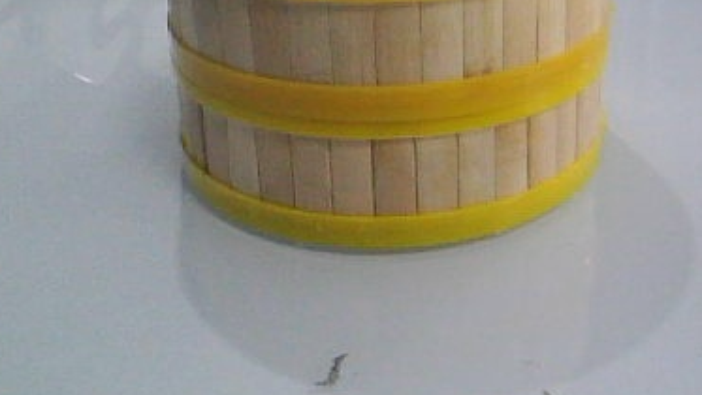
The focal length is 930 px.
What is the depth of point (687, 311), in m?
0.369
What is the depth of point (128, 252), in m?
0.407
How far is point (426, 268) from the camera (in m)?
0.397
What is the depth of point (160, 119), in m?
0.526
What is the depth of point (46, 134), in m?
0.511
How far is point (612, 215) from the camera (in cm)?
43.1
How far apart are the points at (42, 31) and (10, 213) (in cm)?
25.5
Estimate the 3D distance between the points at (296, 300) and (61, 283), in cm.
10.1
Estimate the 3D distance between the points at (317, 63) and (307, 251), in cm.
8.9
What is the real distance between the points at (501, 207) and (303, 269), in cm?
8.9
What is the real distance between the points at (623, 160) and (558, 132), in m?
0.073
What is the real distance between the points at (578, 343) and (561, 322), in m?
0.013
